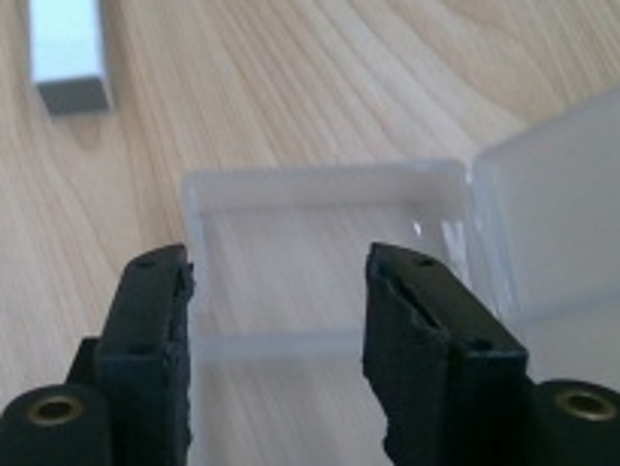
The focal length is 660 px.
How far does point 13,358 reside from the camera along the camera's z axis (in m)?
0.156

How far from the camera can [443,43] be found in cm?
20.9

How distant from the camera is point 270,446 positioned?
0.157 meters

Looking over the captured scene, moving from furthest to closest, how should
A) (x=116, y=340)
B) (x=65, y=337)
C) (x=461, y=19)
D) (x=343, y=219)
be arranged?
(x=461, y=19) > (x=343, y=219) > (x=65, y=337) > (x=116, y=340)

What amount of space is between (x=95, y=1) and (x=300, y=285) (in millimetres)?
97

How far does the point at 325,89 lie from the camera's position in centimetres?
19.8

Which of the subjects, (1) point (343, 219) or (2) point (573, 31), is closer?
(1) point (343, 219)

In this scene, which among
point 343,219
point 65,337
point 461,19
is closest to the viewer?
point 65,337

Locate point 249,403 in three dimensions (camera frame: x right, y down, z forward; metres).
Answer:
(-0.015, 0.042, 0.160)

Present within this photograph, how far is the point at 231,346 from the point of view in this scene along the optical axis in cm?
16.5

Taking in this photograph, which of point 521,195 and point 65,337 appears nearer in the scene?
point 65,337

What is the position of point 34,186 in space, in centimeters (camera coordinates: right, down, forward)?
(-7.6, -1.3, 17.4)

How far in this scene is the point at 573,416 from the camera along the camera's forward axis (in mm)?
72

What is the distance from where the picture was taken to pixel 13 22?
19.3 centimetres

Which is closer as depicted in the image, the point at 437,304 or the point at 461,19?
the point at 437,304

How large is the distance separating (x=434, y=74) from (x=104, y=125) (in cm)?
9.9

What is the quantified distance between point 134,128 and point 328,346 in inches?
3.22

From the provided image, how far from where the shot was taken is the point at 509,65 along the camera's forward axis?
8.21 inches

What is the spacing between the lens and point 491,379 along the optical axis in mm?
75

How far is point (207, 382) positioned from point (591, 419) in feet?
0.348

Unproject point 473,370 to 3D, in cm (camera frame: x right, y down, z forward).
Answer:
(1.8, 1.5, 7.5)
